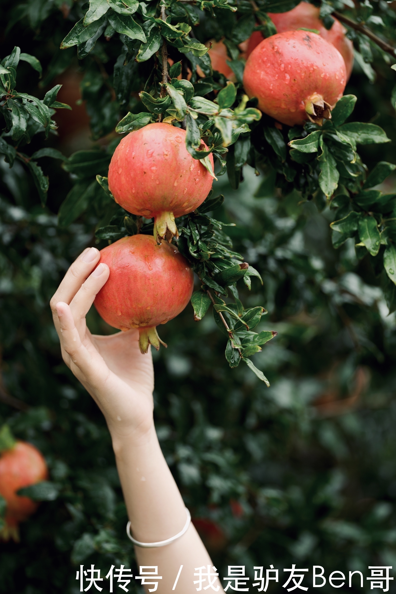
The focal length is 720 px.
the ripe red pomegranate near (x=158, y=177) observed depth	57.9 cm.
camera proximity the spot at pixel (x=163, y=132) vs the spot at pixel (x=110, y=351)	The spot at pixel (x=163, y=132).
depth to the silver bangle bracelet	72.9 cm.
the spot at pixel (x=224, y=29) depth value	72.4 cm.
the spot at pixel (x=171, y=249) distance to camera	64.4 cm.
